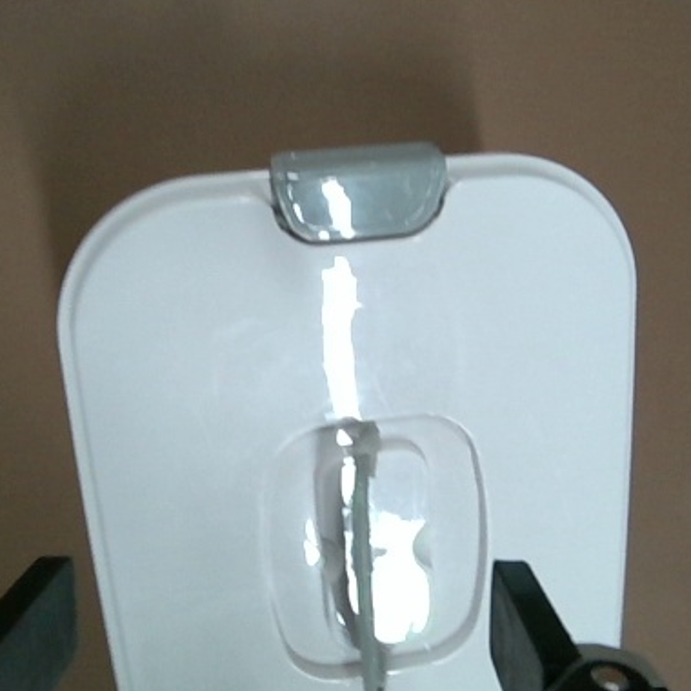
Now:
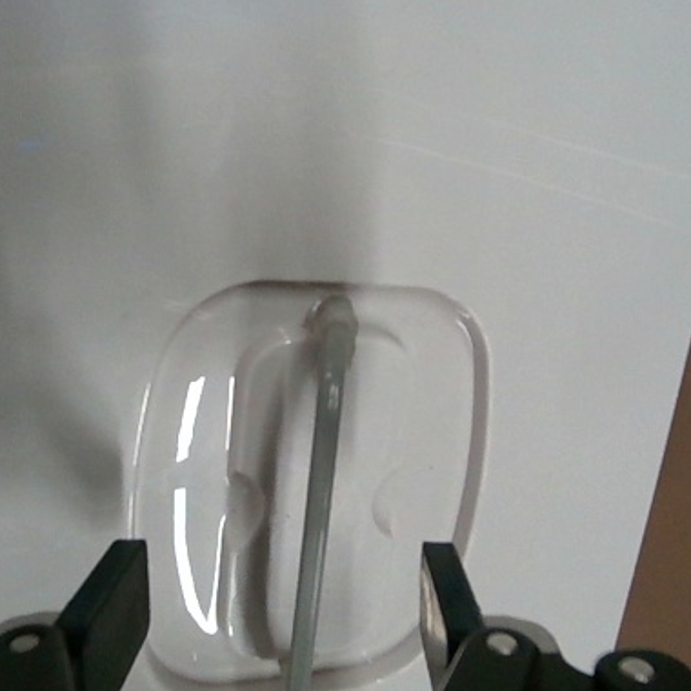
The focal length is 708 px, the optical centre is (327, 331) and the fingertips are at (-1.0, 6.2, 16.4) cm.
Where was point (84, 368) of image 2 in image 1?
[225, 490]
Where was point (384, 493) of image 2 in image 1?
[421, 540]
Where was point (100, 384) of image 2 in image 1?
[236, 498]
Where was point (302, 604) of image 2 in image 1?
[364, 614]
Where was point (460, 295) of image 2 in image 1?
[449, 414]
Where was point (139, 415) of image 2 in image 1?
[260, 513]
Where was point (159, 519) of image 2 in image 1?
[282, 570]
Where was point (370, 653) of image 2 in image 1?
[429, 644]
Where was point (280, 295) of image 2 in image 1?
[334, 432]
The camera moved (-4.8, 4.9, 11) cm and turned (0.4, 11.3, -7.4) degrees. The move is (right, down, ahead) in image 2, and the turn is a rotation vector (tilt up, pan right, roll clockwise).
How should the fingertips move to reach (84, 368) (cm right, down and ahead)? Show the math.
Match in image 1: (225, 490)
Lens distortion: small
Corrected for the turn = (225, 490) rotated by (-0.4, -11.3, 7.4) degrees = (55, 479)
Disparity in y = 479 - 368 = 111 px
Pixels from centre = 479 - 331 = 148 px
Depth = (focal length * move down - pixels from centre * move ahead) / disparity = (708 * 4.9 - 148 * 11) / 111 = (3469.2 - 1628) / 111 = 1841.2 / 111 = 16.6 cm
Right of the camera = (x - centre x) * depth / focal length = (84 - 327) * 16.6 / 708 = -5.7 cm
Down from the camera = (y - centre y) * depth / focal length = (368 - 331) * 16.6 / 708 = 0.9 cm
Offset = (right, down, depth) - fingertips = (-5.7, 0.9, 16.6) - (-1.0, 6.2, 16.4) = (-4.7, -5.3, 0.2) cm
Between the fingers? no
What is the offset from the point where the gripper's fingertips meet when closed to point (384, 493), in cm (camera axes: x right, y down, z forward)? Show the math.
Match in image 1: (421, 540)
Lens distortion: small
Corrected for the turn = (421, 540) rotated by (-0.4, -11.3, 7.4) degrees = (253, 546)
Disparity in x = 253 - 384 = -131 px
Pixels from centre = 253 - 327 = -74 px
Depth = (focal length * move right - pixels from centre * move ahead) / disparity = (708 * (-4.8) - (-74) * 11) / (-131) = (-3398.4 - (-814)) / (-131) = -2584.4 / (-131) = 19.7 cm
Right of the camera = (x - centre x) * depth / focal length = (384 - 327) * 19.7 / 708 = 1.6 cm
Down from the camera = (y - centre y) * depth / focal length = (493 - 331) * 19.7 / 708 = 4.5 cm
Offset = (right, down, depth) - fingertips = (1.6, 4.5, 19.7) - (-1.0, 6.2, 16.4) = (2.6, -1.7, 3.3) cm
Between the fingers? no
